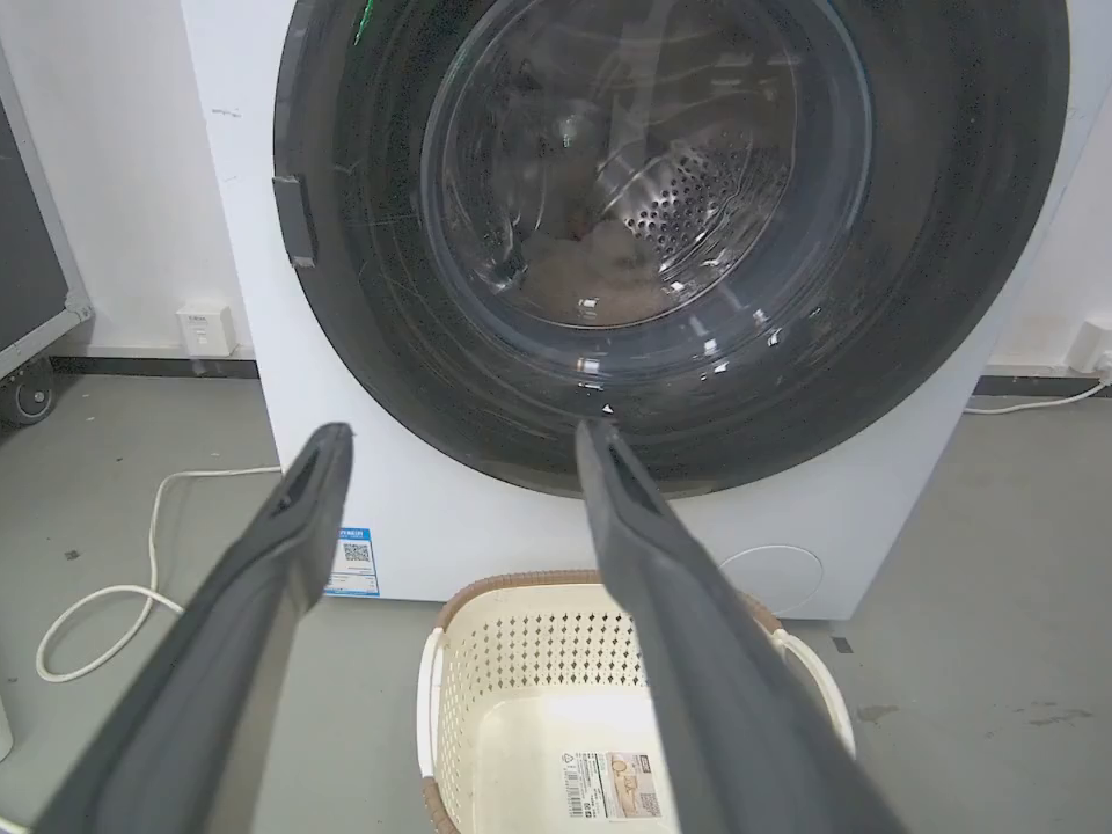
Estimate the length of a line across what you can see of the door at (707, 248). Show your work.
Real size ≈ 48.1 cm
Edge pixels: (286, 248), (1024, 248)
Size in pixels = 1024 - 286 = 738 px
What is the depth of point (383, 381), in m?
0.46
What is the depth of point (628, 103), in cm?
39.4
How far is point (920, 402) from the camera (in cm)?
46.2
